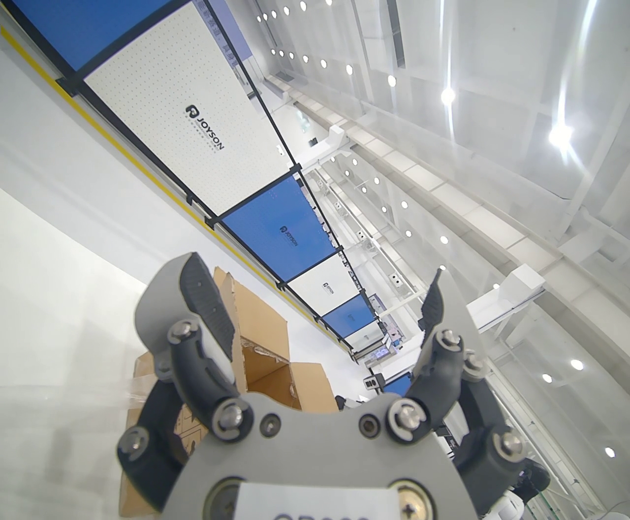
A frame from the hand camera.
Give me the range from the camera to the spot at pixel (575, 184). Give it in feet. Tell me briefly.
Depth: 18.6 ft.
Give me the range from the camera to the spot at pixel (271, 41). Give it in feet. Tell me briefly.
Depth: 37.0 ft.
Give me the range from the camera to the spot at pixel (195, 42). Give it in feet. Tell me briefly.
Depth: 5.2 ft.
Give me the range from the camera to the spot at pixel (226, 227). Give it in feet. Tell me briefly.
Depth: 8.8 ft.
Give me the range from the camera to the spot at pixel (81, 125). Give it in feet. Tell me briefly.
Depth: 4.8 ft.
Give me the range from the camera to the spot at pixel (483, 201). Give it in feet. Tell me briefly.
Depth: 25.4 ft.
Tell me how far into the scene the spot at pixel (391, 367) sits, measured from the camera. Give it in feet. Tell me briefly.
23.6 ft, roughly.
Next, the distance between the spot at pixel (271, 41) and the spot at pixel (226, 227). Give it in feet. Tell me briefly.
Around 45.2 ft, point to point.
